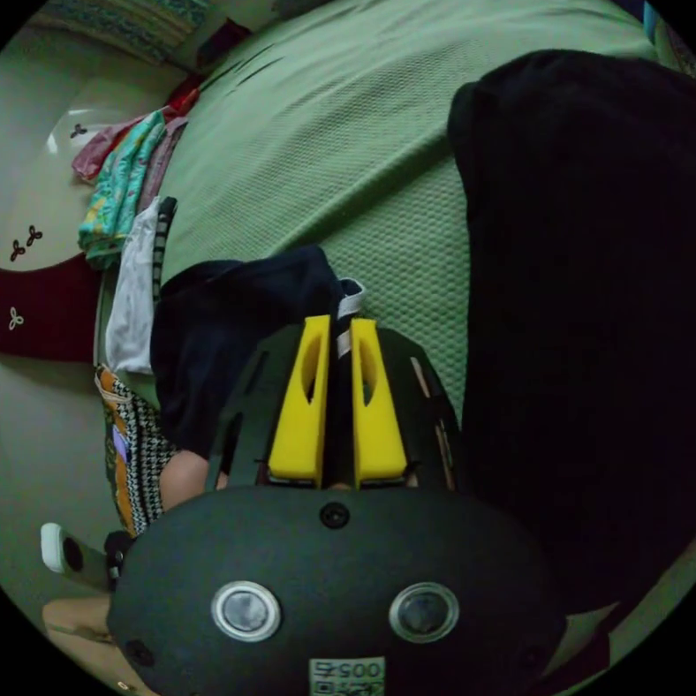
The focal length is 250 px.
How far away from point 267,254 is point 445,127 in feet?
0.756

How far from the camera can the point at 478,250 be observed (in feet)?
0.392

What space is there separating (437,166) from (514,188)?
12.1 centimetres

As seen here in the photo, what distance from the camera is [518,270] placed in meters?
0.092

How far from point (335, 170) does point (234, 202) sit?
7.03 inches

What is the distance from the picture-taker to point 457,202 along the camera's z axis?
0.550 feet

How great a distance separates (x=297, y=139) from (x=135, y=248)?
439 millimetres

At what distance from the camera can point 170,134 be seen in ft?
1.741

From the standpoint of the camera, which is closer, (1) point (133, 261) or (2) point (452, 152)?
(2) point (452, 152)

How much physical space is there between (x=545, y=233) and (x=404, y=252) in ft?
0.406

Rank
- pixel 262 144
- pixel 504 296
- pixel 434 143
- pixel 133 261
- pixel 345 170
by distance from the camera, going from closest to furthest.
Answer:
pixel 504 296
pixel 434 143
pixel 345 170
pixel 262 144
pixel 133 261

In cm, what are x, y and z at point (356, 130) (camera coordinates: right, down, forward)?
(1.1, -25.5, 22.2)

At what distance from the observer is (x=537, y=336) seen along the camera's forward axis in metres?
0.087

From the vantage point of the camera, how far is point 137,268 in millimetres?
394

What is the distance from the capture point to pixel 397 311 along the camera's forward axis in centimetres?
19.8

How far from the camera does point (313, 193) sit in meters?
0.243

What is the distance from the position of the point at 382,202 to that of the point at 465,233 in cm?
8.3

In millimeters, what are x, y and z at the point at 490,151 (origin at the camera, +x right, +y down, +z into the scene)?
(76, -101, 91)

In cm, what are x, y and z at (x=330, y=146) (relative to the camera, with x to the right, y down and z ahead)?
(-2.1, -24.3, 23.8)

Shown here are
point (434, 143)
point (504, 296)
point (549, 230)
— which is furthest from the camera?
point (434, 143)

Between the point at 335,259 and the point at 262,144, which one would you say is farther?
the point at 262,144

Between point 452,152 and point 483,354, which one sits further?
point 452,152

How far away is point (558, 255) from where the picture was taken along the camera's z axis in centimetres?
7.6
